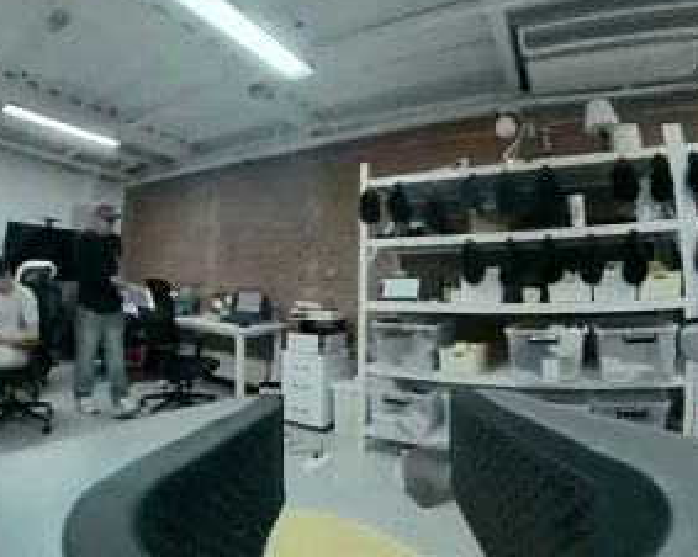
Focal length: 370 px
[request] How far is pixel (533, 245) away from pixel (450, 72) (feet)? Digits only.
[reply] 5.6
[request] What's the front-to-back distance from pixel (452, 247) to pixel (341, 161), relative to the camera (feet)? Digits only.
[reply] 2.7
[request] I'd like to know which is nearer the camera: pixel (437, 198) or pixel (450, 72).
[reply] pixel (437, 198)
